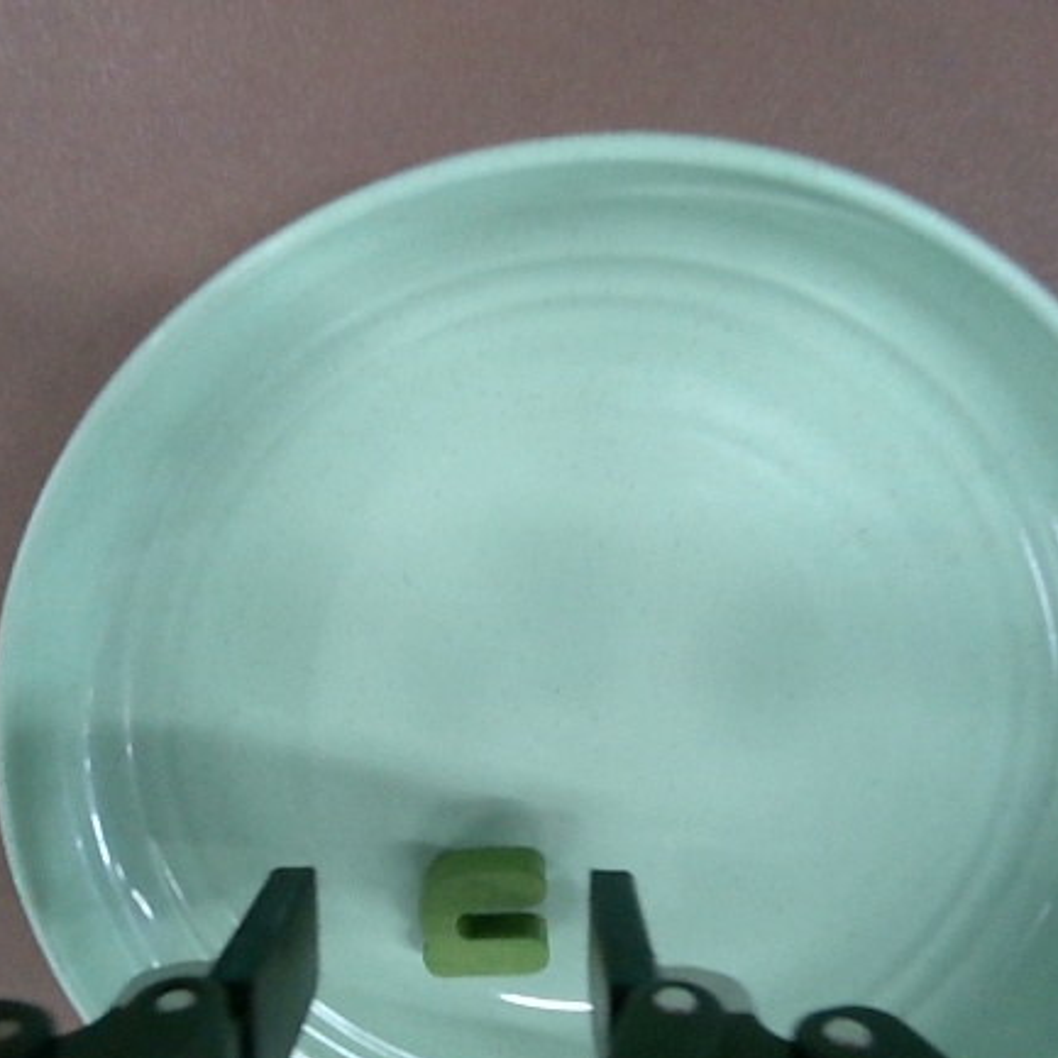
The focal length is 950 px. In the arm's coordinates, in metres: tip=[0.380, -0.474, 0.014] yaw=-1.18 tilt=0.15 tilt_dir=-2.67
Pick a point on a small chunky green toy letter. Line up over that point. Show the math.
Small chunky green toy letter: at (482, 912)
Going straight down, the gripper lands at: (451, 919)
Gap right in the image ≈ 0.006 m
Gap up in the image ≈ 0.001 m
Image right, in the arm's axes = (cos(yaw), sin(yaw)) = (cos(-1.18), sin(-1.18)) = (0.381, -0.925)
Image up, in the arm's axes = (-sin(yaw), cos(yaw)) = (0.925, 0.381)
Move = gap right * image right + gap up * image up = 0.006 * (0.381, -0.925) + 0.001 * (0.925, 0.381) = (0.003, -0.005) m
Target = tip + move = (0.380, -0.474) + (0.003, -0.005) = (0.383, -0.479) m
Length of the move = sqrt(0.003^2 + (-0.005)^2) = 0.006 m
Already lined up (within 0.02 m)? 0.006 < 0.02, so yes
